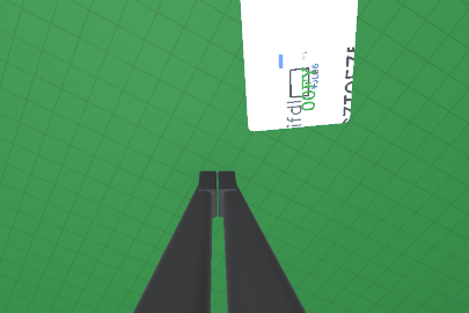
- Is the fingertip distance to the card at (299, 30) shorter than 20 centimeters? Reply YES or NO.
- YES
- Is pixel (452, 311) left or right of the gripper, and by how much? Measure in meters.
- 0.167 meters right
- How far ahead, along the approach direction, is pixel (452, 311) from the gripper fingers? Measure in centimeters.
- Approx. 0.5 centimeters
